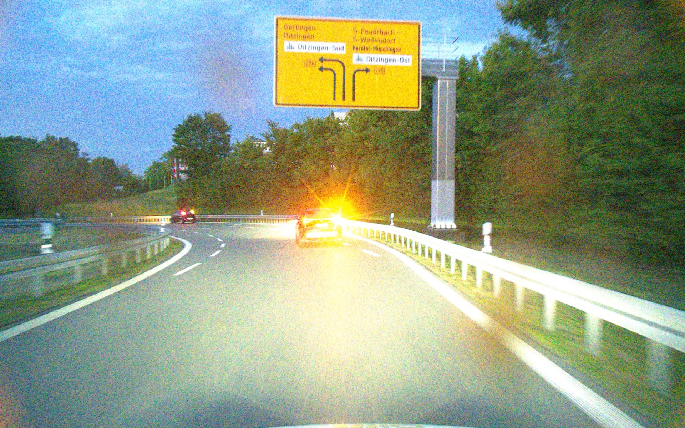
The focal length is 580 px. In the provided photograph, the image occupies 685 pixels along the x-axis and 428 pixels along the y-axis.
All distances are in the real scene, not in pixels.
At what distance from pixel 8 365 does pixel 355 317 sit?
14.2 ft

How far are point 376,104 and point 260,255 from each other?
7.67m

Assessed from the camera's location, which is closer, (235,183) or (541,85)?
(541,85)

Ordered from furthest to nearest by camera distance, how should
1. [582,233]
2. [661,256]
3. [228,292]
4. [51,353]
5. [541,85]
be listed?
1. [541,85]
2. [582,233]
3. [661,256]
4. [228,292]
5. [51,353]

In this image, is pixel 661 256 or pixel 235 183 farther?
pixel 235 183

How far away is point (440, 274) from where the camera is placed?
45.9 feet

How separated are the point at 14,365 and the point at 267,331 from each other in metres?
2.80

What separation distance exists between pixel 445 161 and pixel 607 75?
34.4 feet

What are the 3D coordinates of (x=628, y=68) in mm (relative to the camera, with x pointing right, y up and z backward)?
(6487, 3135, -13310)

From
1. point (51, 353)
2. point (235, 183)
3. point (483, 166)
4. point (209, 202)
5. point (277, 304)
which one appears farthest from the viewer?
point (209, 202)

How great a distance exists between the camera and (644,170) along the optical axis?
13821mm

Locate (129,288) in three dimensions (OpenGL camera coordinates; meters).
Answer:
(-4.56, -1.54, -12.01)

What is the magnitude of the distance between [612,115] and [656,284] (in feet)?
18.2

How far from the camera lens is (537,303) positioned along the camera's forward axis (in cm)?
988

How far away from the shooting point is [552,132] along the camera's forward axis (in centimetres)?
1860

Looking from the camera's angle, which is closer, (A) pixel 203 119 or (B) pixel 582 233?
(B) pixel 582 233

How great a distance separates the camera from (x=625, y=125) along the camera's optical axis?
12865mm

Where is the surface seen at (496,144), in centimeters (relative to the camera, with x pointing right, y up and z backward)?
(604, 254, -2342)

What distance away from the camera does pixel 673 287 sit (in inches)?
431

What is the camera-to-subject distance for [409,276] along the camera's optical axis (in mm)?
13601

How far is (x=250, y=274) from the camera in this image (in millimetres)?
14239

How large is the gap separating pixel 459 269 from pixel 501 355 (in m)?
9.32

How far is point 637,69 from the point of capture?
43.5 feet
